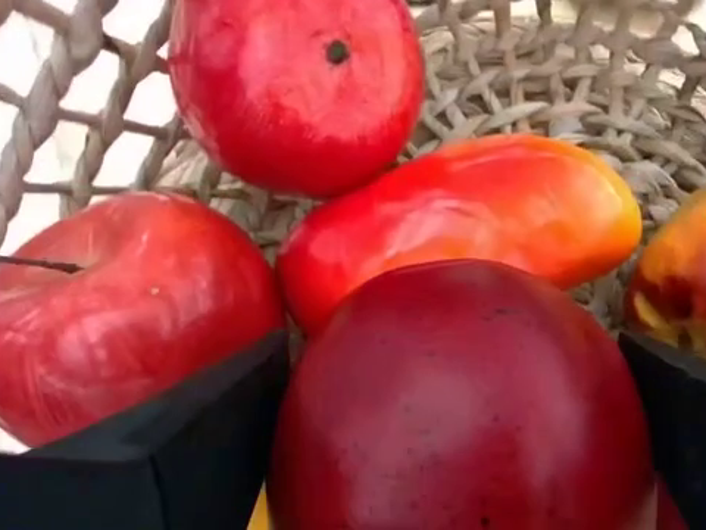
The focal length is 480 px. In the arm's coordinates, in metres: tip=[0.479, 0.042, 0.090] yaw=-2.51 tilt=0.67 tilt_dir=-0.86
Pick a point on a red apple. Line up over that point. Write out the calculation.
Red apple: at (84, 339)
Spot straight below the gripper: (460, 348)
Gap right in the image ≈ -0.084 m
Gap up in the image ≈ 0.001 m
Image right, in the arm's axes = (cos(yaw), sin(yaw)) = (cos(-2.51), sin(-2.51)) = (-0.807, -0.590)
Image up, in the arm's axes = (-sin(yaw), cos(yaw)) = (0.590, -0.807)
Move = gap right * image right + gap up * image up = -0.084 * (-0.807, -0.590) + 0.001 * (0.590, -0.807) = (0.068, 0.049) m
Goal = tip + move = (0.479, 0.042) + (0.068, 0.049) = (0.547, 0.091) m
Distance to move = sqrt(0.068^2 + 0.049^2) = 0.084 m
Already lined up (within 0.02 m)? 0.084 >= 0.02, so no
